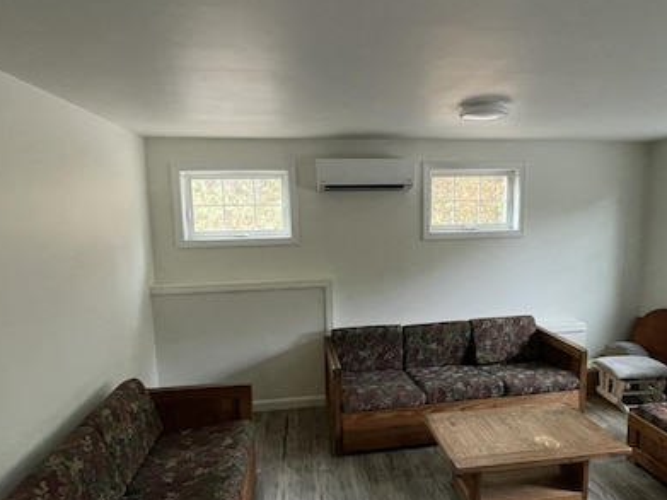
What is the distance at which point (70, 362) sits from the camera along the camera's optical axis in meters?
2.43

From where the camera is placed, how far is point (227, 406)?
9.69 ft

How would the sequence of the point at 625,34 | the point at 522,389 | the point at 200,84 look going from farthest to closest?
the point at 522,389
the point at 200,84
the point at 625,34

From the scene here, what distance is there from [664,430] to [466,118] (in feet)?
7.39

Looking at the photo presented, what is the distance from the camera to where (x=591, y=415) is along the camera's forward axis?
363 cm

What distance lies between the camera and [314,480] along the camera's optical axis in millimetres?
2987

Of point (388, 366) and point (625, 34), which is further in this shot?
point (388, 366)

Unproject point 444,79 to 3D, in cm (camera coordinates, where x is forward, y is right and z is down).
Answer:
(209, 51, -76)

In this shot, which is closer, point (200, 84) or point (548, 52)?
point (548, 52)

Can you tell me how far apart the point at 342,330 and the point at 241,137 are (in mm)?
1766

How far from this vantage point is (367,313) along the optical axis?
4.21m

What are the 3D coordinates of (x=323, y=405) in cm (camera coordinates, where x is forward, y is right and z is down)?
(411, -7, 137)

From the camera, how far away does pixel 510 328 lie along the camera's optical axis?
3.88 m

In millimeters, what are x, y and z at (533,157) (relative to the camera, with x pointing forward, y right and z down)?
(4177, 1840, -842)

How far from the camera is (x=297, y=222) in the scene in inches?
159

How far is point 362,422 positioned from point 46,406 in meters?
1.89

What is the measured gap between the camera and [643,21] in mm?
1394

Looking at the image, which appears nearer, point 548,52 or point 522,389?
point 548,52

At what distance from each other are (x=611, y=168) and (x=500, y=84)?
9.06 feet

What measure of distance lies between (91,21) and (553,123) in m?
2.94

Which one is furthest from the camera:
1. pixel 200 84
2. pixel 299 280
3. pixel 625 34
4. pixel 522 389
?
pixel 299 280

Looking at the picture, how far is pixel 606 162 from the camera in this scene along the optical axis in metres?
4.24

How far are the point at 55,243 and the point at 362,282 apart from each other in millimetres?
2441
